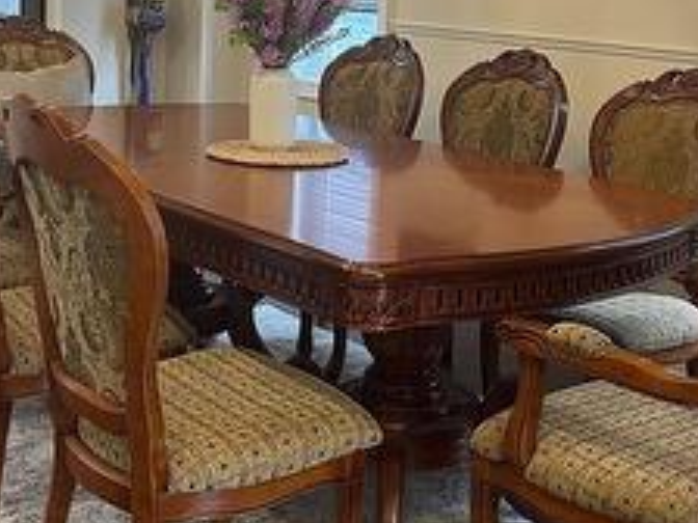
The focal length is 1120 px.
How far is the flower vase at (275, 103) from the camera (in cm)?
297.5
